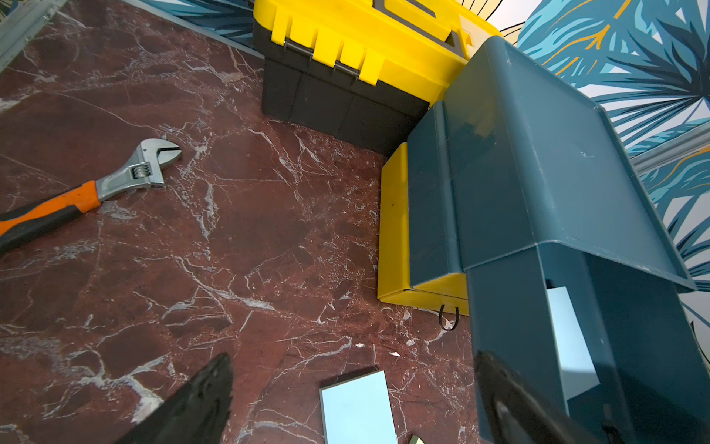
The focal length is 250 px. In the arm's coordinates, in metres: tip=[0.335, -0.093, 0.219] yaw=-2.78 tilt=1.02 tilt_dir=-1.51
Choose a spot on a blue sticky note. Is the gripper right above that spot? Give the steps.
Blue sticky note: at (356, 407)
Going straight down, the gripper lands at: (268, 359)
Gap right in the picture ≈ 0.097 m
Gap up in the picture ≈ -0.043 m
Picture right, in the arm's axes = (cos(yaw), sin(yaw)) = (cos(-2.78), sin(-2.78)) = (-0.935, -0.354)
Picture up, in the arm's axes = (-sin(yaw), cos(yaw)) = (0.354, -0.935)
Move = gap right × picture right + gap up × picture up = 0.097 × (-0.935, -0.354) + (-0.043) × (0.354, -0.935) = (-0.106, 0.006) m
New position = tip + move = (0.335, -0.093) + (-0.106, 0.006) = (0.229, -0.087) m
Length of the move = √((-0.106)² + 0.006²) = 0.106 m
Lined up (within 0.02 m)? 0.106 ≥ 0.02, so no
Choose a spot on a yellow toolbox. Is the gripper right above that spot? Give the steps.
Yellow toolbox: at (445, 292)
Going straight down, the gripper lands at: (268, 359)
Gap right in the picture ≈ 0.164 m
Gap up in the picture ≈ 0.062 m
Picture right, in the arm's axes = (cos(yaw), sin(yaw)) = (cos(-2.78), sin(-2.78)) = (-0.935, -0.354)
Picture up, in the arm's axes = (-sin(yaw), cos(yaw)) = (0.354, -0.935)
Move = gap right × picture right + gap up × picture up = 0.164 × (-0.935, -0.354) + 0.062 × (0.354, -0.935) = (-0.131, -0.116) m
New position = tip + move = (0.335, -0.093) + (-0.131, -0.116) = (0.204, -0.209) m
Length of the move = √((-0.131)² + (-0.116)²) = 0.175 m
Lined up (within 0.02 m)? 0.175 ≥ 0.02, so no
